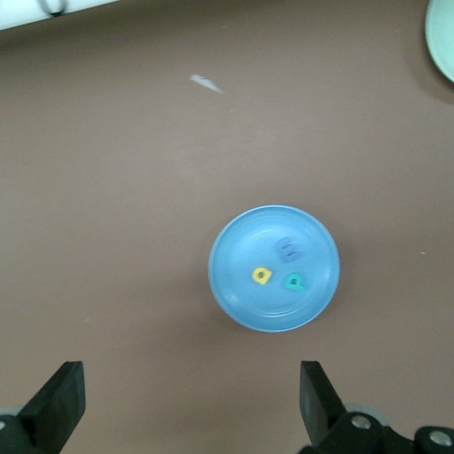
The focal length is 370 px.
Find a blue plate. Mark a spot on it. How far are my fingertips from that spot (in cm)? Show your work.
Where the fingertips would meet: at (193, 369), depth ≈ 16.4 cm
Blue plate: at (273, 257), depth ≈ 57.7 cm
Ahead = object depth - fingertip depth = 57.7 - 16.4 = 41.3 cm
Right of the fingertips ≈ 10.0 cm
Down from the fingertips ≈ -2.0 cm
Total distance = √(ahead² + right² + down²) = √(41.3² + 10.0² + (-2.0)²) = 42.5 cm
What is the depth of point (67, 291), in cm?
60.7
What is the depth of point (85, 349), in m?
0.615
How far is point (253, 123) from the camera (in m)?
0.567
